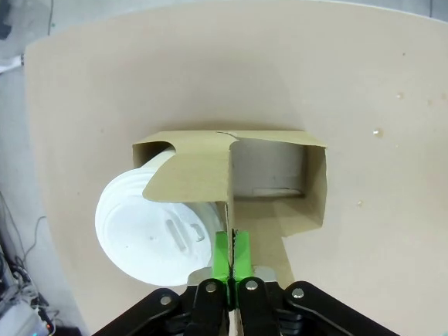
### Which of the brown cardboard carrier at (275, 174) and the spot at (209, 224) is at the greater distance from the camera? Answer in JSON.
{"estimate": "brown cardboard carrier at (275, 174)"}

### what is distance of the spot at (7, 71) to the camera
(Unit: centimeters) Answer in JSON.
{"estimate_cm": 123.9}

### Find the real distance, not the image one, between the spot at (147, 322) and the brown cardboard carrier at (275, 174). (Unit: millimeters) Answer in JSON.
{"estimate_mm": 269}

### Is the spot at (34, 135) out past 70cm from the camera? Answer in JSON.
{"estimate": false}

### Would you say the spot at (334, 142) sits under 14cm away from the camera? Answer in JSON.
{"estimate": false}

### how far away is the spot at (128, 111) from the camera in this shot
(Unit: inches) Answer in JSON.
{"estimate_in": 13.0}

